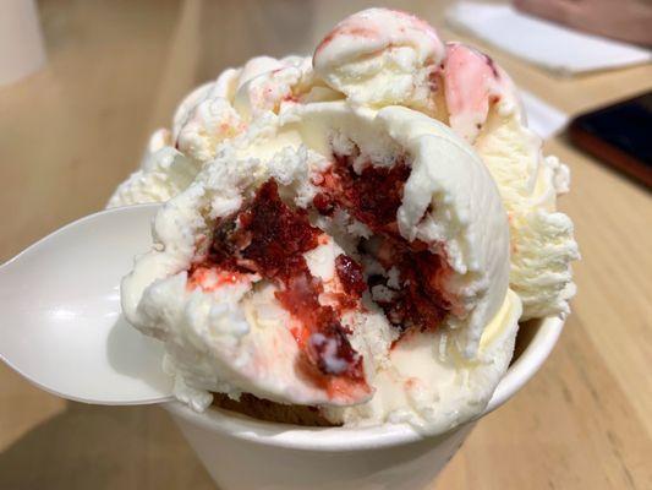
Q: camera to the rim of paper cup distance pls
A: About 21.3 cm.
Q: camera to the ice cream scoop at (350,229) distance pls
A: About 24.0 cm.
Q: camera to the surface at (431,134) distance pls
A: About 22.0 cm.
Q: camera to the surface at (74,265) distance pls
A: About 24.7 cm.
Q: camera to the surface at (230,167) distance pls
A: About 22.4 cm.
